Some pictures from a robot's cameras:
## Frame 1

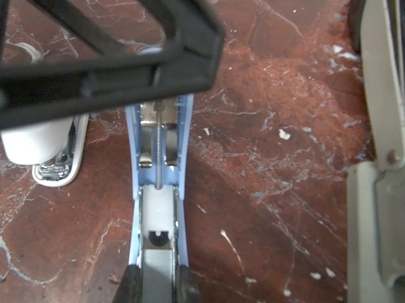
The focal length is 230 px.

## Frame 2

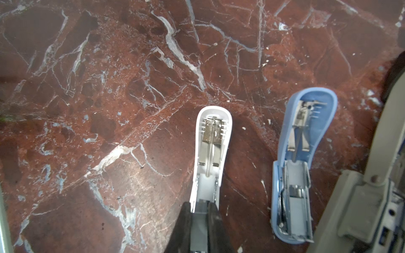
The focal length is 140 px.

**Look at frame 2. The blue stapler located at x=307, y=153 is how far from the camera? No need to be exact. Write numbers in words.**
Eleven centimetres.

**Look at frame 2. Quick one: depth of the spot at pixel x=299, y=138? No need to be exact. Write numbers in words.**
Eleven centimetres.

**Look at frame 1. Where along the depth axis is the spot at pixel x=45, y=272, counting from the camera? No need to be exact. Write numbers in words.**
Ten centimetres.

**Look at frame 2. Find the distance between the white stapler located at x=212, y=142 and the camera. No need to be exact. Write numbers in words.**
Eleven centimetres.

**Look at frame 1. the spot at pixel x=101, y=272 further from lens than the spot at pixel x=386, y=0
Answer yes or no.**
No.

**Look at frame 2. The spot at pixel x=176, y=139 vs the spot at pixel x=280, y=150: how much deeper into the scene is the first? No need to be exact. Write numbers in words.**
Three centimetres.

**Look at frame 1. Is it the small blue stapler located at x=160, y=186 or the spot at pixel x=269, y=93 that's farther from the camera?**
The spot at pixel x=269, y=93.

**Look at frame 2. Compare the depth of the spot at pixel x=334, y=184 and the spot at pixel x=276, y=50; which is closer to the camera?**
The spot at pixel x=334, y=184.

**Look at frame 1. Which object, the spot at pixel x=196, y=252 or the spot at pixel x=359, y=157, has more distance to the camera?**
The spot at pixel x=359, y=157.

